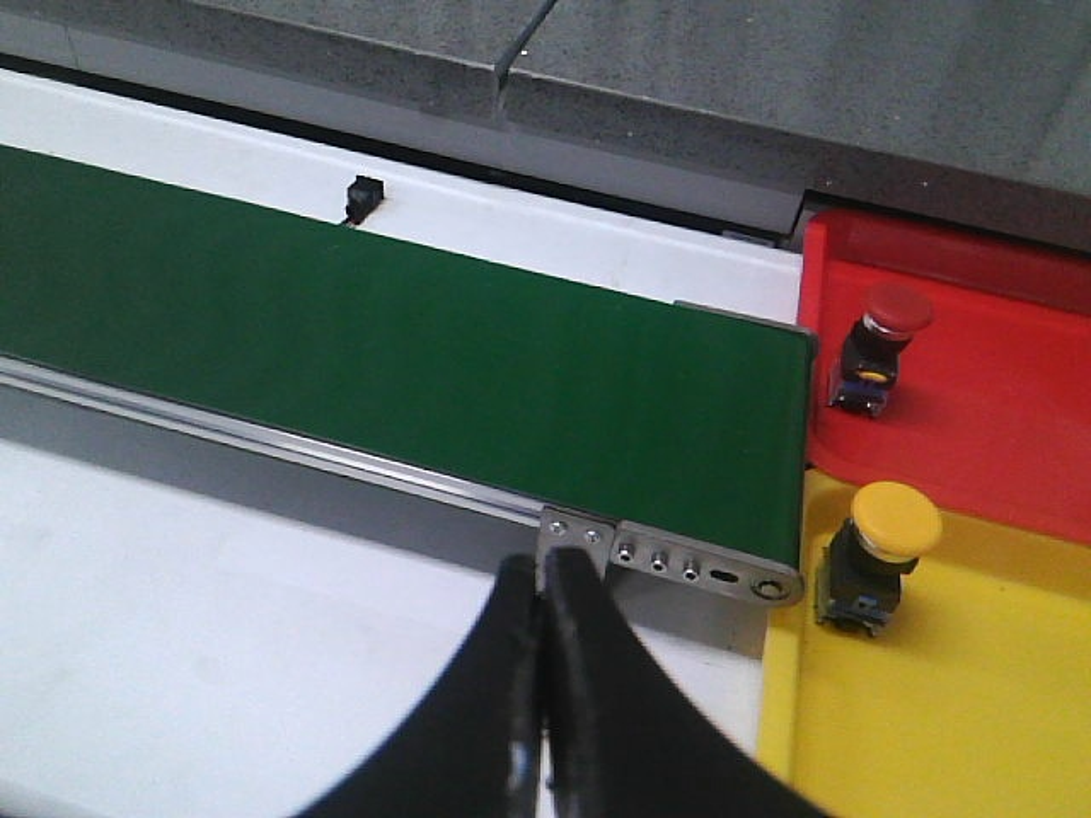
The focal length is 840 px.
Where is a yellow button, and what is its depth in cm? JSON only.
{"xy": [895, 518], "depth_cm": 35.8}
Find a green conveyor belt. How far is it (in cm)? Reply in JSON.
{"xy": [551, 391], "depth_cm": 40.8}
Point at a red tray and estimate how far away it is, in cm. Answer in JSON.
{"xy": [982, 426], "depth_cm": 50.5}
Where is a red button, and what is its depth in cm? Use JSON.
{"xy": [899, 307], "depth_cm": 45.7}
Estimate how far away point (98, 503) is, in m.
0.426
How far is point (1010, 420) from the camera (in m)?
0.512
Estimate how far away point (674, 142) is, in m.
0.576
